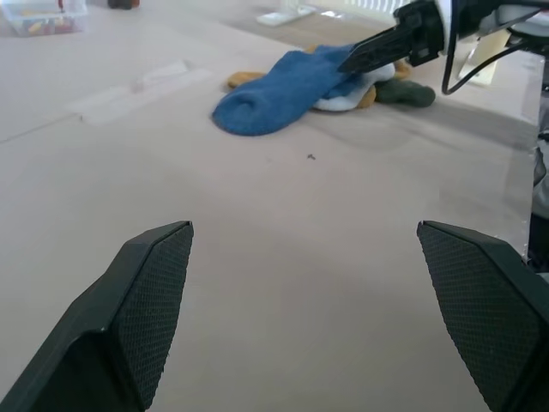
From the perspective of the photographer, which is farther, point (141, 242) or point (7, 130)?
point (7, 130)

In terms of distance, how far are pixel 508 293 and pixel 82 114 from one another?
1.154 ft

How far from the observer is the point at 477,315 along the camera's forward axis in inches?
2.88

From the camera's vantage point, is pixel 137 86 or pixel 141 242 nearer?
pixel 141 242

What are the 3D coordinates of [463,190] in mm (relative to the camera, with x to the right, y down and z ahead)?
(156, -16, 276)

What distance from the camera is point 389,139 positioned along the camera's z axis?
325 mm

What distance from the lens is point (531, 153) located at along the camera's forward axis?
33.3 cm

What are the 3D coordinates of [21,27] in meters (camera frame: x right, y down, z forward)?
(-0.339, -0.244, 0.440)

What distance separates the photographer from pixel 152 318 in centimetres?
7.1

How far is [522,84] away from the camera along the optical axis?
1.591 ft

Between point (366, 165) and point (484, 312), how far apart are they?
0.228m

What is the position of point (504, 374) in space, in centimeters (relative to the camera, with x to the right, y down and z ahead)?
(4.5, 3.3, 6.5)

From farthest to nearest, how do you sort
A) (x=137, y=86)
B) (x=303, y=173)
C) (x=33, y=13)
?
(x=33, y=13) → (x=137, y=86) → (x=303, y=173)

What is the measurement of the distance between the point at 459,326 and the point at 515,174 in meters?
0.287

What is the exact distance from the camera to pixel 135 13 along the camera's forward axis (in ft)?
1.866

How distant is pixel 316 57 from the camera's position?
0.375m

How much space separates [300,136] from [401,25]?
14.9cm

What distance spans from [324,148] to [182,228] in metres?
0.228

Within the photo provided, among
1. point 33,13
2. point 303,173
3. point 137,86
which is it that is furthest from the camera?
point 33,13

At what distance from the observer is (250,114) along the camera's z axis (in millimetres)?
314

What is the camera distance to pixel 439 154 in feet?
1.029

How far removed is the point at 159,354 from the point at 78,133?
0.277m
